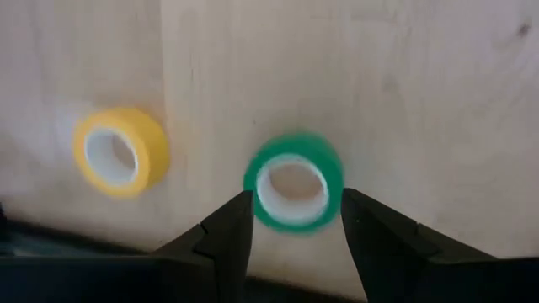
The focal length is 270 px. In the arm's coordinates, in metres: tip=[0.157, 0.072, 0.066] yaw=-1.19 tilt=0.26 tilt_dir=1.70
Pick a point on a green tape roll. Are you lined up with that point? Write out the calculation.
Green tape roll: pixel (294, 182)
Spot straight below the gripper: (312, 160)
Offset right in the image ≈ -0.013 m
Offset up in the image ≈ -0.024 m
Image right, in the arm's axes = (cos(yaw), sin(yaw)) = (cos(-1.19), sin(-1.19)) = (0.372, -0.928)
Image up, in the arm's axes = (-sin(yaw), cos(yaw)) = (0.928, 0.372)
Move = offset right × image right + offset up × image up = -0.013 × (0.372, -0.928) + (-0.024) × (0.928, 0.372) = (-0.027, 0.003) m
Goal = tip + move = (0.157, 0.072) + (-0.027, 0.003) = (0.130, 0.075) m
Length of the move = √((-0.027)² + 0.003²) = 0.027 m
Lined up (within 0.02 m)? 0.027 ≥ 0.02, so no
